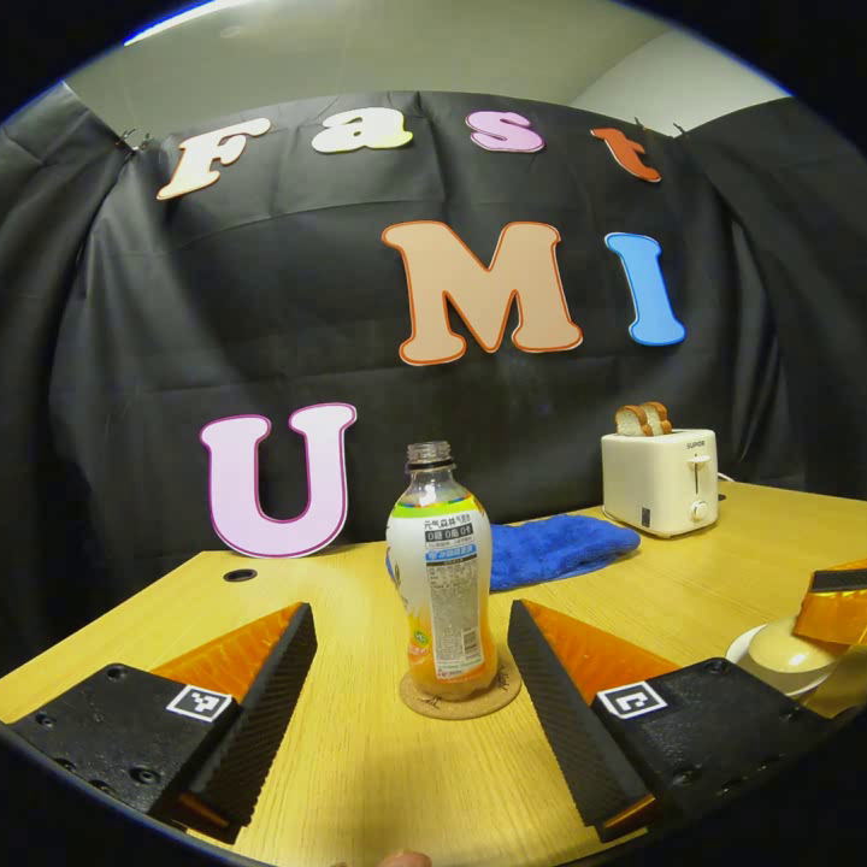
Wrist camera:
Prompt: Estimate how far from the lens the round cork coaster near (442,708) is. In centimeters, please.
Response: 21

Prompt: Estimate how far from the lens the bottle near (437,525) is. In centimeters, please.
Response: 19

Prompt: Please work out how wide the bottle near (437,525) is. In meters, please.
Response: 0.05

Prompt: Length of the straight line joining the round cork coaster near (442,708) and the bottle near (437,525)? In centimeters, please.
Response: 16

